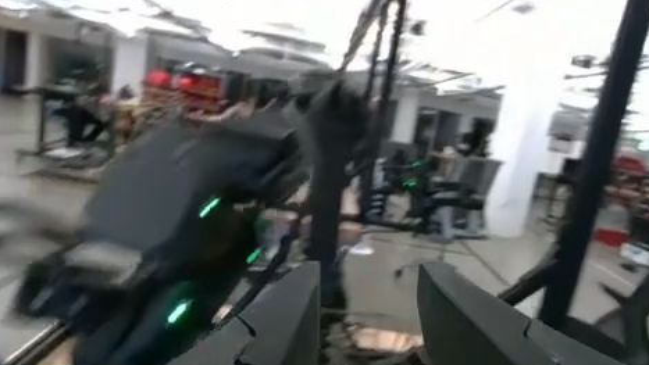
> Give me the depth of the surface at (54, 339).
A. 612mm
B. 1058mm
A
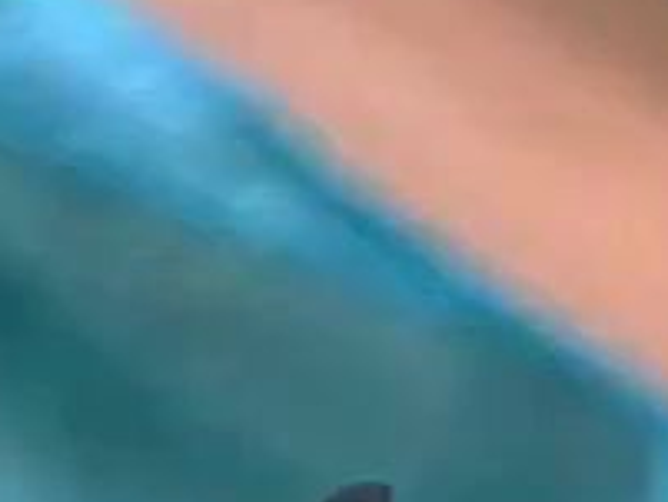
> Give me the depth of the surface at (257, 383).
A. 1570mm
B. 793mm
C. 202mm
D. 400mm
C
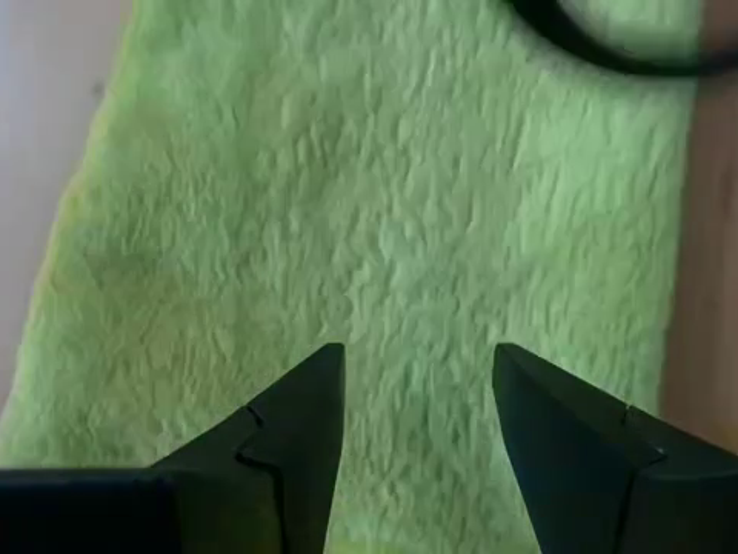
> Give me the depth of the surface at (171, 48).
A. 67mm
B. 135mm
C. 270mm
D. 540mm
B
